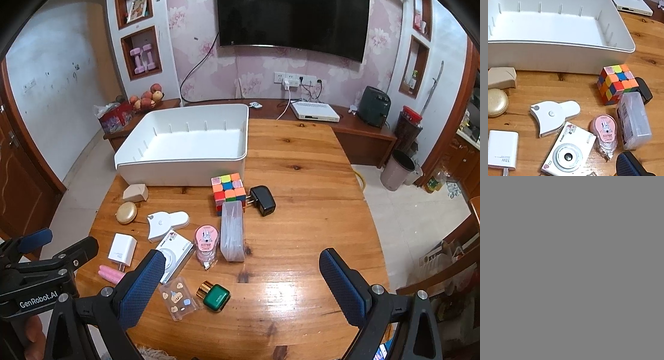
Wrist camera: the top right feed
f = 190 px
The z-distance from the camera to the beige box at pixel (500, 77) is 30.9 centimeters.
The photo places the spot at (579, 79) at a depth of 37.3 centimeters.
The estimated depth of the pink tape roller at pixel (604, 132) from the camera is 29.8 centimeters.
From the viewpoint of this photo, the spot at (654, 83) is 41.9 centimeters away.
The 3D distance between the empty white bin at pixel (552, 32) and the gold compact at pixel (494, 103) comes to 24.2 centimeters.
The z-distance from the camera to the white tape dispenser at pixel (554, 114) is 29.5 centimeters.
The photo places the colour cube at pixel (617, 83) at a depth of 31.7 centimeters.
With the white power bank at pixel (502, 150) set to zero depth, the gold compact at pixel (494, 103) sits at 5.2 centimeters.
